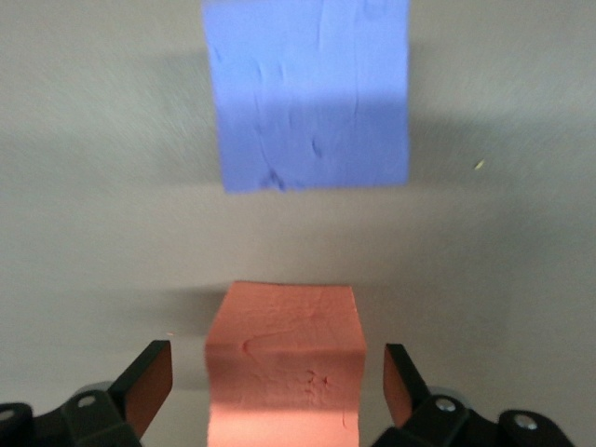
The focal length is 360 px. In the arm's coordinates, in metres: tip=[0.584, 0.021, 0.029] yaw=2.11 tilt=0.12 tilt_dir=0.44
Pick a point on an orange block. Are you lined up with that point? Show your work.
Orange block: pixel (286, 348)
Going straight down, the gripper lands at: (278, 363)
Gap right in the image: about 0.006 m
Gap up in the image: about 0.021 m
Image right, in the arm's axes = (cos(yaw), sin(yaw)) = (cos(2.11), sin(2.11)) = (-0.513, 0.858)
Image up, in the arm's axes = (-sin(yaw), cos(yaw)) = (-0.858, -0.513)
Move = gap right * image right + gap up * image up = 0.006 * (-0.513, 0.858) + 0.021 * (-0.858, -0.513) = (-0.021, -0.006) m
Goal = tip + move = (0.584, 0.021) + (-0.021, -0.006) = (0.563, 0.015) m
Distance to move = sqrt((-0.021)^2 + (-0.006)^2) = 0.022 m
Lined up (within 0.02 m)? 0.022 >= 0.02, so no
